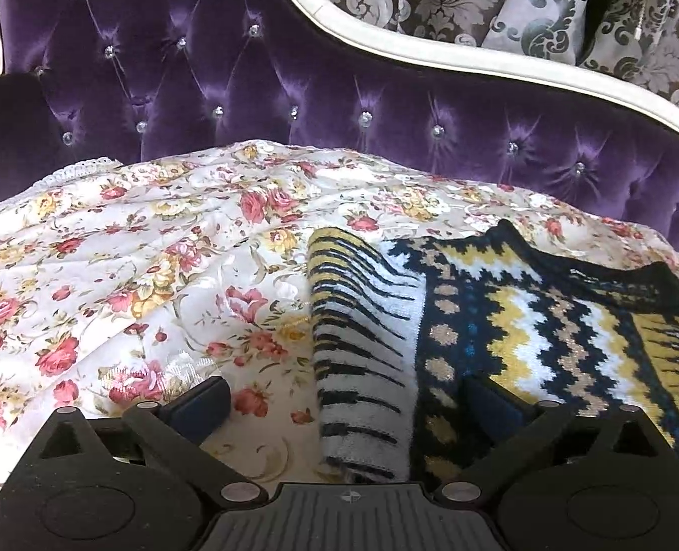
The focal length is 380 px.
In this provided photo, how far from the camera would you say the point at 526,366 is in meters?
0.136

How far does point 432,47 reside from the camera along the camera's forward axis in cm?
39.3

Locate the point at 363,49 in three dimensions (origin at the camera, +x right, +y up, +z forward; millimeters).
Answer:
(27, 279, 402)

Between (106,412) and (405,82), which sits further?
(405,82)

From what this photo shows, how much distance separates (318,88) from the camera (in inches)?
16.21

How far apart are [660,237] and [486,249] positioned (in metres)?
0.333

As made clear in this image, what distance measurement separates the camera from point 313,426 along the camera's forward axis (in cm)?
12.7

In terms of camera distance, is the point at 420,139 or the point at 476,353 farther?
the point at 420,139

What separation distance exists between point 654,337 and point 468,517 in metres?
0.203

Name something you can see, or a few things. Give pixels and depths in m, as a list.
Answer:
- purple tufted headboard [304, 87]: 0.411 m
- floral bedspread [127, 272]: 0.186 m
- small knitted sweater [544, 322]: 0.161 m

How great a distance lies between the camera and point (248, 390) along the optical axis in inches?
5.36

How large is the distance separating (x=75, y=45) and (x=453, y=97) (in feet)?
1.557

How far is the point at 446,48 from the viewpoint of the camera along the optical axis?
391 millimetres

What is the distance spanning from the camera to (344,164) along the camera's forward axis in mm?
358

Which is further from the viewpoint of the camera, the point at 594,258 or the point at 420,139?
the point at 420,139

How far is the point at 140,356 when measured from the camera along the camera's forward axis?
0.132 m

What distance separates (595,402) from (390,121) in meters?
0.383

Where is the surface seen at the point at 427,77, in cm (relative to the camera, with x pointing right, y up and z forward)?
(10.3, 24.0, 39.7)
